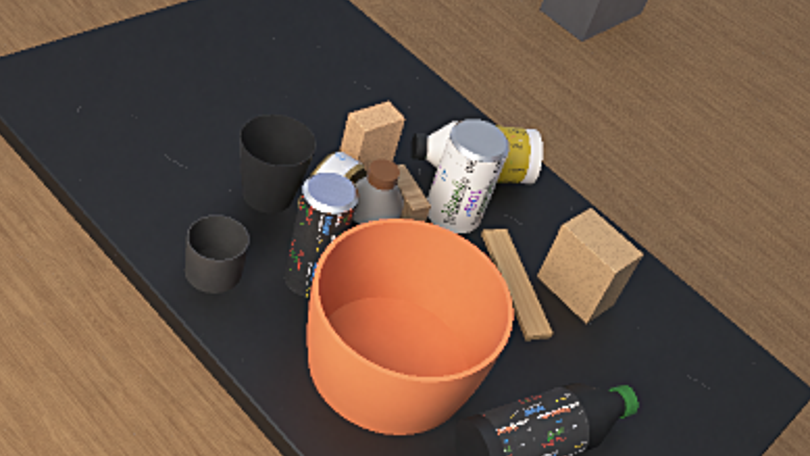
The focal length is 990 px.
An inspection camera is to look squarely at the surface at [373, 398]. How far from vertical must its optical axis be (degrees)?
84
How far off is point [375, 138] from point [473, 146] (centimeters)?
11.4
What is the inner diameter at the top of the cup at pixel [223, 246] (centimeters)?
5.6
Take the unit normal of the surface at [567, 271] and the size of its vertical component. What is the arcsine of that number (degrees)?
0
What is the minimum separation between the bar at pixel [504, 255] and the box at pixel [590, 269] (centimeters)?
1.6
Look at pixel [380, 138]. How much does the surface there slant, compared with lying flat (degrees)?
89
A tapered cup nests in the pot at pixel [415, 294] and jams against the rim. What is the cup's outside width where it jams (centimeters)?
17.7
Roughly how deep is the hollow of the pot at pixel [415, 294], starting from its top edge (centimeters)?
10.3
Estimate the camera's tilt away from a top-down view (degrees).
44
